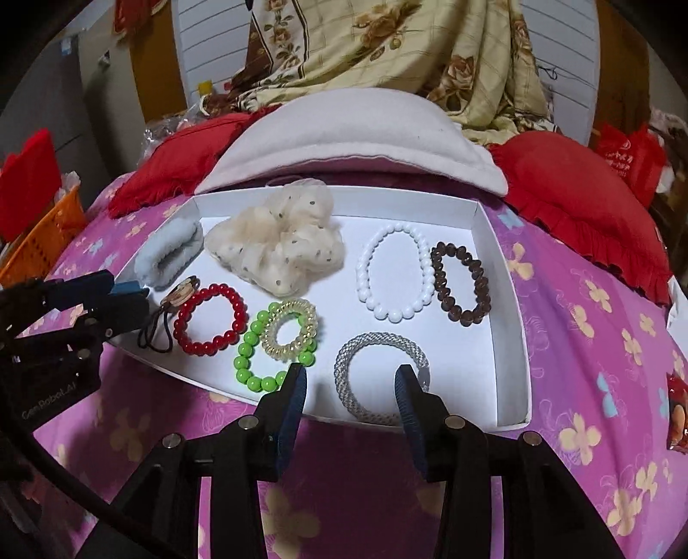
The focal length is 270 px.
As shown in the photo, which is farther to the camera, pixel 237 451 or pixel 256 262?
pixel 256 262

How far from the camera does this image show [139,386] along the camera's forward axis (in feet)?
0.498

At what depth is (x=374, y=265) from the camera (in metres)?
0.215

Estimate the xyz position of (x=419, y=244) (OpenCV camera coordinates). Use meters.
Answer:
(0.066, -0.054, 0.228)

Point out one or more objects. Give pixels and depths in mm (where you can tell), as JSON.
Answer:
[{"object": "cream dotted scrunchie", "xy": [278, 245], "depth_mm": 190}, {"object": "grey pillow", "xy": [344, 133], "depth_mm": 271}, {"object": "clear spiral tie", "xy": [274, 344]}, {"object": "orange basket", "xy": [43, 237]}, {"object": "pale blue fluffy band", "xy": [167, 253]}, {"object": "grey woven ring", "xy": [344, 387]}]

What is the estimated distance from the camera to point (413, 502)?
105mm

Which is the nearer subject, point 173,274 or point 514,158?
point 173,274

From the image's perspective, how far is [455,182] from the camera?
293 mm

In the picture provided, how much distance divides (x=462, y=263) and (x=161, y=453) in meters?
0.234

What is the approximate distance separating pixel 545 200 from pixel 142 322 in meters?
0.426

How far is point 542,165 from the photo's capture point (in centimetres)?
25.1

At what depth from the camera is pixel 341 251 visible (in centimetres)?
21.1

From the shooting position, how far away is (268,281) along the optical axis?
18.6 centimetres

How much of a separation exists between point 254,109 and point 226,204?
0.571 m

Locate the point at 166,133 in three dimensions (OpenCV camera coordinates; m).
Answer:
(-0.610, -0.581, 0.600)

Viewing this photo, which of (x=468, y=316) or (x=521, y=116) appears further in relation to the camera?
(x=521, y=116)

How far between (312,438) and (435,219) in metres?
0.223

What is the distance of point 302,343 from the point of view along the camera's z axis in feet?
0.529
